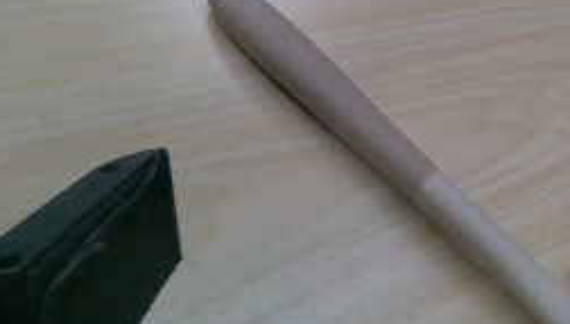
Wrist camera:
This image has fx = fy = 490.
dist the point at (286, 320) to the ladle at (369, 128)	7.1 cm
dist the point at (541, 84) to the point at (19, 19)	23.0 cm
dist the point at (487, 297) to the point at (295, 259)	6.6 cm
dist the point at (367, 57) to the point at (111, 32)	10.8 cm
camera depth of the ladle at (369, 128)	17.5 cm
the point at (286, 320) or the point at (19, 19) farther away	the point at (19, 19)
